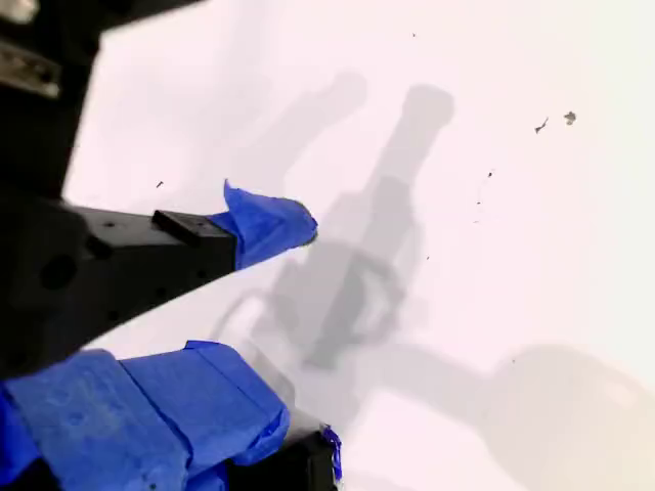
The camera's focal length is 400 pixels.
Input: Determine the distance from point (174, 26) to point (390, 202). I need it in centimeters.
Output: 17.6 cm
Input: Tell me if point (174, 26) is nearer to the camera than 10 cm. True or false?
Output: false
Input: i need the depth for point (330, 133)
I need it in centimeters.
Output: 15.3 cm
